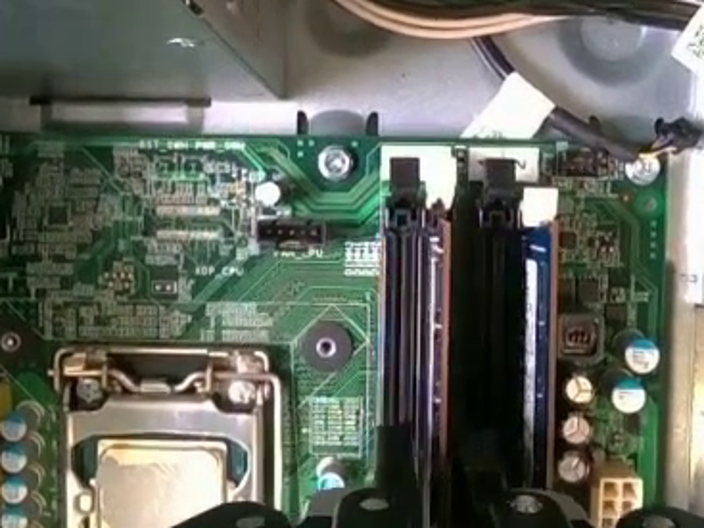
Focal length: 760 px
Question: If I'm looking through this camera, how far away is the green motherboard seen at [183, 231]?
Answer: Roughly 17.9 cm.

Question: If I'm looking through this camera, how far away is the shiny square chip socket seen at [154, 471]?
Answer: Roughly 18.0 cm.

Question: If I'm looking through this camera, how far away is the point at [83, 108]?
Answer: Roughly 18.0 cm.

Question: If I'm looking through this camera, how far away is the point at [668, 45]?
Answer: Roughly 18.3 cm.

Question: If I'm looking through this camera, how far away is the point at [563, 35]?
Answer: Roughly 18.2 cm.

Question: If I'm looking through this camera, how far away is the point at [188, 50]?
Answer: Roughly 11.5 cm.

